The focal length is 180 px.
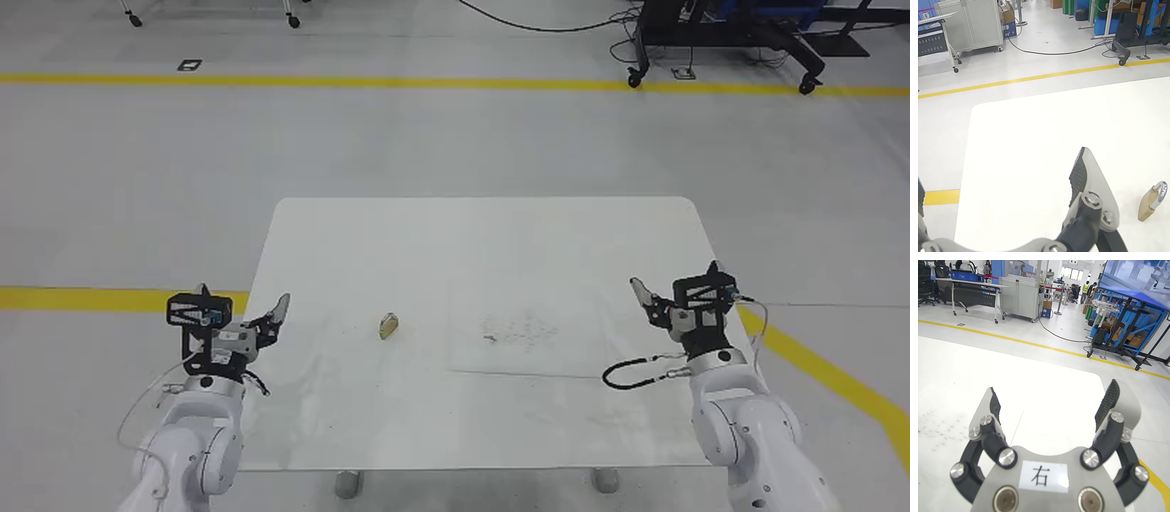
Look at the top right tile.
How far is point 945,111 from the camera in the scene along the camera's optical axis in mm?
1770

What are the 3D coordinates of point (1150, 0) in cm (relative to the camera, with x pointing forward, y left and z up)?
(223.2, -115.1, 137.4)

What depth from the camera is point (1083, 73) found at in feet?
7.461

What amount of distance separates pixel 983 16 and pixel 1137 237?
3.365m

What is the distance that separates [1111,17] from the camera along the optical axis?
305.2cm

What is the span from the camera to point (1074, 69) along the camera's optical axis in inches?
93.10

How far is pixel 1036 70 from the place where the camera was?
2.397 meters

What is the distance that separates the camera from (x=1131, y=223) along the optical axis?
0.915 ft

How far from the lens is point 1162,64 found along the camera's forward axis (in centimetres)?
234.8

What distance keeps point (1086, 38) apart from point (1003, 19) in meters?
1.599

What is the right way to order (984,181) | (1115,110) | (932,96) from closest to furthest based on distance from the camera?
(984,181) < (1115,110) < (932,96)

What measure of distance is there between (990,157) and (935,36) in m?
2.878

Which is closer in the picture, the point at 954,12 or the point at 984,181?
the point at 984,181

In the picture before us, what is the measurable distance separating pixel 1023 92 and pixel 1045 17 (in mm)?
3672

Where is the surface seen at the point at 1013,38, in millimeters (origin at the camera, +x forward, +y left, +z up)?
(3608, 602, 1755)

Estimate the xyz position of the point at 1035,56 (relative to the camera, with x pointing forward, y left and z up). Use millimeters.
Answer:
(2787, 132, 1051)

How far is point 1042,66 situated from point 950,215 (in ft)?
7.028

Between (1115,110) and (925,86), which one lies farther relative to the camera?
(925,86)

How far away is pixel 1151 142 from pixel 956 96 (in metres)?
2.067

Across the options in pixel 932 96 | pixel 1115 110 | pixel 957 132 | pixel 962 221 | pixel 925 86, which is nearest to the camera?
pixel 962 221

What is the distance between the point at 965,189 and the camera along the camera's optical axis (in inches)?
11.69

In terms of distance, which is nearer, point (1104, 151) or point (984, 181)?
point (984, 181)

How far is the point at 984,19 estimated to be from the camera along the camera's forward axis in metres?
2.823
